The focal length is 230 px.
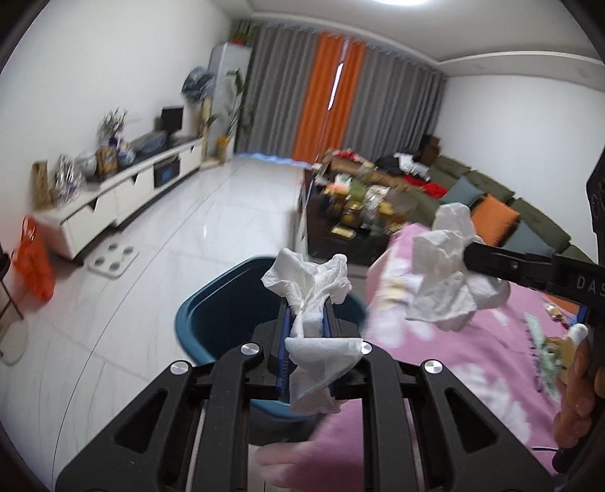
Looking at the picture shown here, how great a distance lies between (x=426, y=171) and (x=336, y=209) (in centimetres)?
230.6

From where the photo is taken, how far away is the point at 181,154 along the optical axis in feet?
6.522

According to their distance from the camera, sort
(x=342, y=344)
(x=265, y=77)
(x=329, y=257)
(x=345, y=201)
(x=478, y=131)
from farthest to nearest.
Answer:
(x=265, y=77), (x=478, y=131), (x=345, y=201), (x=329, y=257), (x=342, y=344)

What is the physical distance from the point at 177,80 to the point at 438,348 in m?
3.008

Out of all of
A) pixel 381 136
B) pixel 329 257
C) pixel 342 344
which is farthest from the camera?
pixel 381 136

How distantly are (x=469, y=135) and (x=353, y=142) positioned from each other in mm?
1811

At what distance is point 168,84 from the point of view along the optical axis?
171.2 centimetres

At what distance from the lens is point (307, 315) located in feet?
0.332

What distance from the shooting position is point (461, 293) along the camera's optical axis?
12.4 centimetres

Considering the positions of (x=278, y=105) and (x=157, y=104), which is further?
(x=278, y=105)

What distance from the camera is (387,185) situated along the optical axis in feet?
7.343

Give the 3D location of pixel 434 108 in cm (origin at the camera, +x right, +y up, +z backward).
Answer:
(216.5, 224.5, -289.4)

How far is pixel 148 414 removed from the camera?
0.041 meters

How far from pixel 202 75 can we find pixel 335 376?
324.4 centimetres

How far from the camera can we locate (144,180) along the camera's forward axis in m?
1.458

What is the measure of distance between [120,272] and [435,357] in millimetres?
1385

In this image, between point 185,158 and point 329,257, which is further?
point 185,158

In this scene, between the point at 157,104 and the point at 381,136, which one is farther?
the point at 381,136

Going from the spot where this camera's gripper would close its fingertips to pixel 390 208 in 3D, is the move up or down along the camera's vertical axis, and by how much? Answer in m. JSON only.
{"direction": "up", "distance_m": 0.199}

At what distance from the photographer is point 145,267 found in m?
1.073

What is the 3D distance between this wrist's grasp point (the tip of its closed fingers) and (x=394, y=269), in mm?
171

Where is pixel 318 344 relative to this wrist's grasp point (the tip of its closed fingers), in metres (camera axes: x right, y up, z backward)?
(0.005, 0.003, 0.061)

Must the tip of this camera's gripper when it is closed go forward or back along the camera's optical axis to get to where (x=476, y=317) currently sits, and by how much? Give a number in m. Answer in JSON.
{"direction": "forward", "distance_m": 0.089}

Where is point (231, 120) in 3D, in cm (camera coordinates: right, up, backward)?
(-102.9, 178.4, -289.4)

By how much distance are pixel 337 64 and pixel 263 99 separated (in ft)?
4.162

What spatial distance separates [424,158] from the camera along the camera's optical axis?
3.012 meters

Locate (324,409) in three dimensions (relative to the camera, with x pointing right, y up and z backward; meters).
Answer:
(0.009, -0.066, -0.076)
